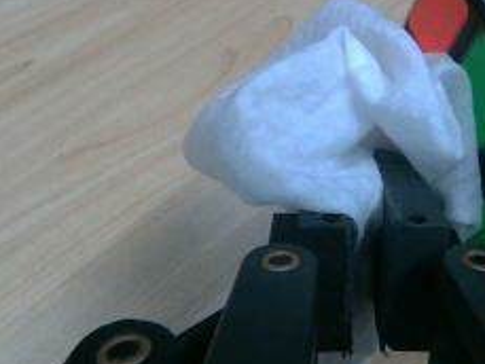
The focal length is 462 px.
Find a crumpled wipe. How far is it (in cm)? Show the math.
Position in the image: (335, 125)
Edges: (313, 210), (418, 48)
Size in the image = √((418 − 313)² + (210 − 48)²) = 193 px
Real size ≈ 4.1 cm
Depth = focal length × real size ÷ size in the image = 462 × 4.1 ÷ 193 = 9.8 cm
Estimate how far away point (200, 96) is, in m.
0.216
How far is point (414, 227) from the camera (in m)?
0.077
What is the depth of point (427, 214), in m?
0.080
